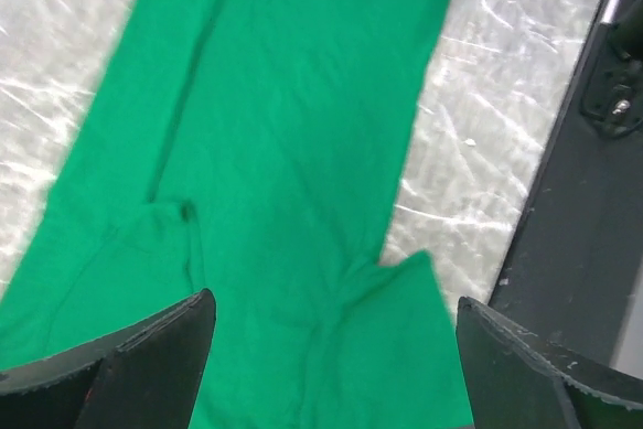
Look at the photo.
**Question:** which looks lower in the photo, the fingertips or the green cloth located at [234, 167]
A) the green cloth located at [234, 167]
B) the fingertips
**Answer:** B

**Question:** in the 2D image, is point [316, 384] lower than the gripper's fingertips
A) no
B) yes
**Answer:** B

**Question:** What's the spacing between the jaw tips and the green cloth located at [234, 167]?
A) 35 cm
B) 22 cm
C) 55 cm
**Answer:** A

